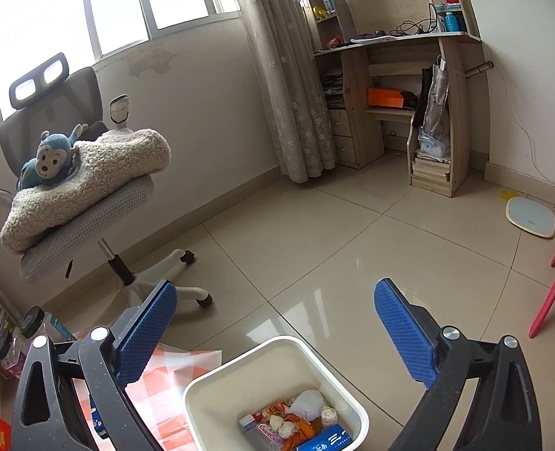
Comparing pixel (267, 277) with pixel (195, 337), the object at greater depth is pixel (267, 277).
Of pixel (244, 152) and pixel (335, 220), the more distant from the viewpoint is pixel (244, 152).
Pixel (203, 279) lies at roughly 97.2 cm from the camera.
The distance of pixel (335, 220) from pixel (195, 337) is about 73.6 cm.
